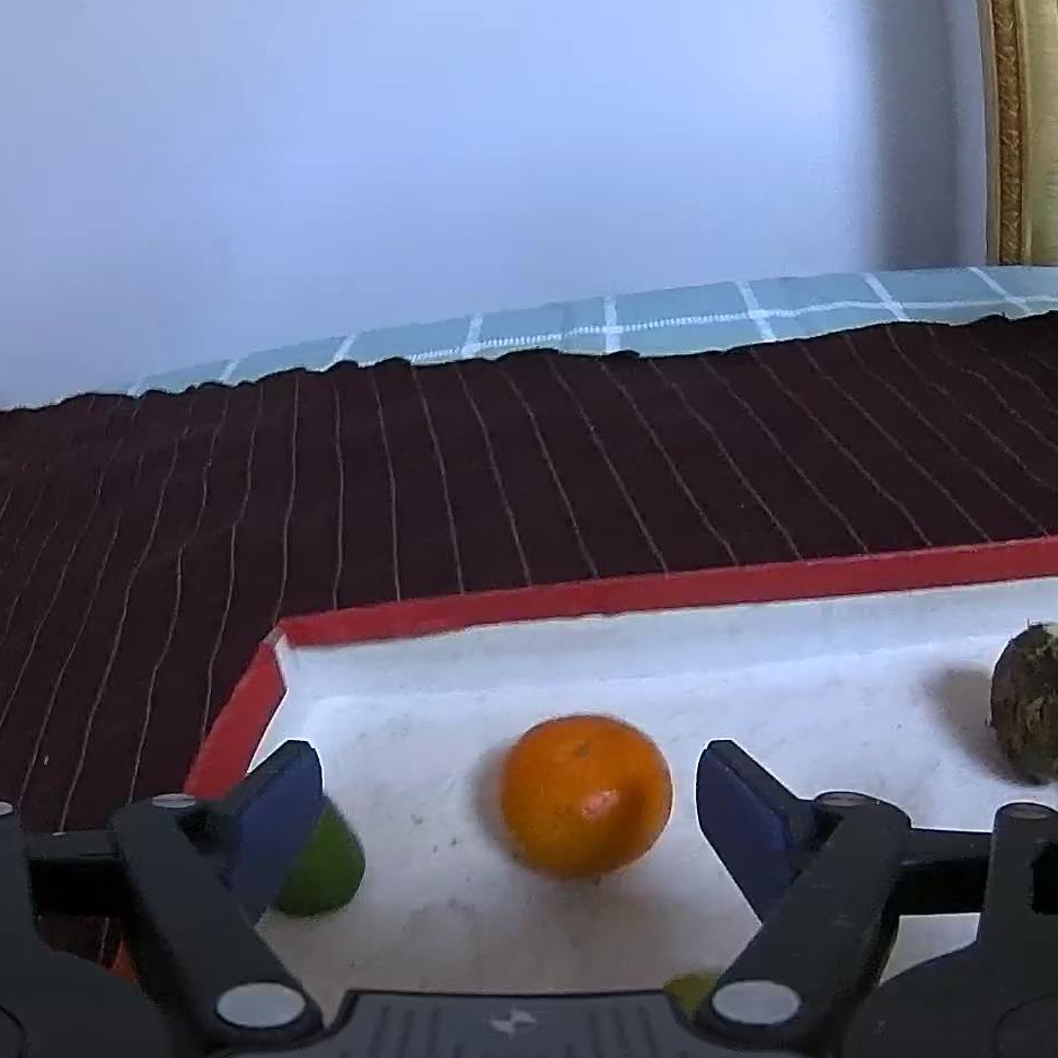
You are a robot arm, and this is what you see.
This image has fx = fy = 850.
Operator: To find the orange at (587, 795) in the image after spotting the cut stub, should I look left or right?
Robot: Left.
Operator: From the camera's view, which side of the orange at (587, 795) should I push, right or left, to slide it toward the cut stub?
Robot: Left.
